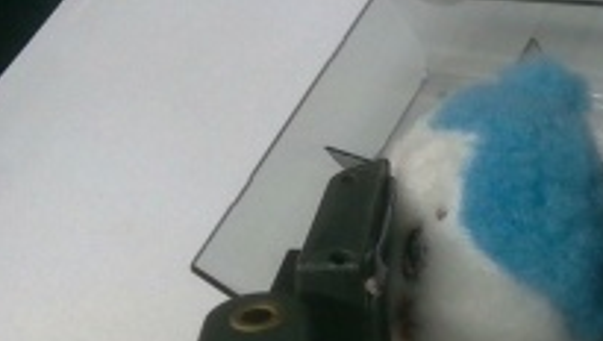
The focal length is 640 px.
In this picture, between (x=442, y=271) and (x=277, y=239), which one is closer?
(x=442, y=271)

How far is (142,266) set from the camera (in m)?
0.314

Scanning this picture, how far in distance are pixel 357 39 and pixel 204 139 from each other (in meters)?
0.132

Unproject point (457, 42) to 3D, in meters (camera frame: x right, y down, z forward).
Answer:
(0.057, -0.047, 0.229)

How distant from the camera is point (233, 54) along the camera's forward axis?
369 millimetres

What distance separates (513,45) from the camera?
209 millimetres

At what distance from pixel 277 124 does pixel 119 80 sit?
17.3 cm

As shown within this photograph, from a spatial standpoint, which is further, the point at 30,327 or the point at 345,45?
the point at 30,327

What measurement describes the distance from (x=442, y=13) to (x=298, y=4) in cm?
14.8

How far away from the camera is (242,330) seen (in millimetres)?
72

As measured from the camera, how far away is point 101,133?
415 millimetres

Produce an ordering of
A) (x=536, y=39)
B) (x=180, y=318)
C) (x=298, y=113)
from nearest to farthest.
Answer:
(x=536, y=39)
(x=298, y=113)
(x=180, y=318)

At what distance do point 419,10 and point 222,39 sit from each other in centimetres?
18.2

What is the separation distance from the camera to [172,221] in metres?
0.319

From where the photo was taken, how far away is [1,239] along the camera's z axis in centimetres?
41.8

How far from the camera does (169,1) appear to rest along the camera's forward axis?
1.520 feet

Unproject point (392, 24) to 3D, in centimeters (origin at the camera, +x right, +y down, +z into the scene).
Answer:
(3.5, -5.5, 23.8)

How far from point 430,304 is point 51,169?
382mm

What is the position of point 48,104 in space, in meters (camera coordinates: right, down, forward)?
(-0.174, -0.046, 0.490)

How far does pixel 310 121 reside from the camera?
22.8cm

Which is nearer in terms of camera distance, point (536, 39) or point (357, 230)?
point (357, 230)

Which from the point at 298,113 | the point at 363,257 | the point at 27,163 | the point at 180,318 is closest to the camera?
the point at 363,257

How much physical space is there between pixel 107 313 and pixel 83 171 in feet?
0.383
